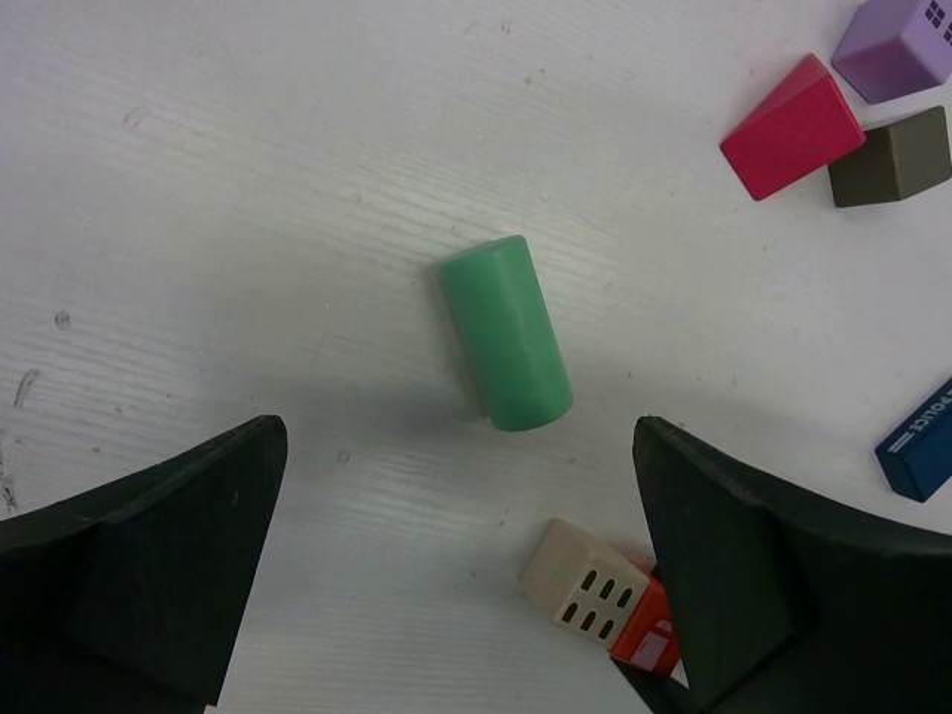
**Question:** To crop the tan cube at <580, 580> out of the photo while keeping the magenta block at <894, 52>, which edge should you trim from: bottom or top?
**Answer:** Bottom

**Question:** In the picture, if the magenta block at <894, 52> slid a little to the left, would the sideways gap between the magenta block at <894, 52> and the green cylinder at <491, 283> widen?
**Answer:** No

**Question:** Coming at the tan cube at <580, 580> from the side nearest the gripper: is that from the left or right in the image?
**Answer:** Left

**Question:** After mirroring the image top-to-bottom, on which side of the gripper, left or right, would the tan cube at <580, 580> sit?
**Answer:** Right

**Question:** To narrow the gap between the magenta block at <894, 52> and the green cylinder at <491, 283> by nudging only the green cylinder at <491, 283>, which side of the green cylinder at <491, 283> do you touch, right or left, in the camera's view?
**Answer:** Left

